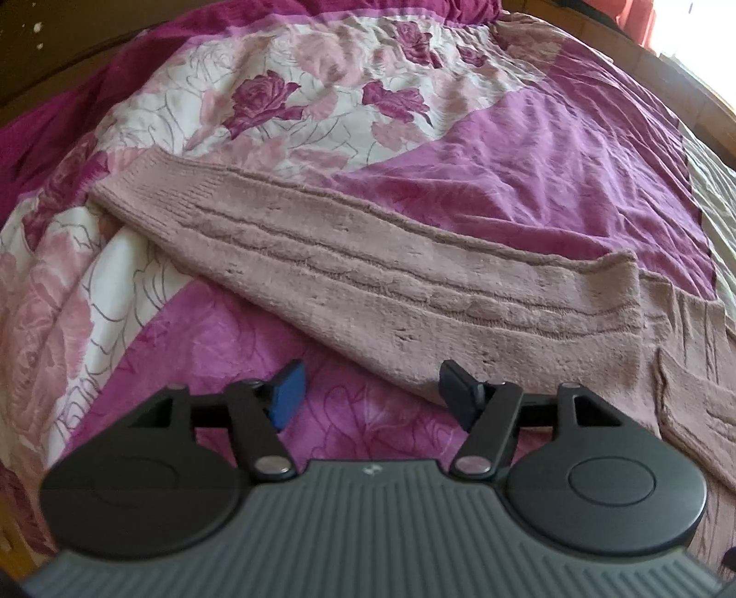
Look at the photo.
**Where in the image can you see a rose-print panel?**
(x=285, y=101)

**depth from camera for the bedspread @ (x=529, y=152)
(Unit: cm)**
34.5

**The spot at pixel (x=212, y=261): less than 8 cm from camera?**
No.

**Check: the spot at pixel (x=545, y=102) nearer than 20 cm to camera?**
No.

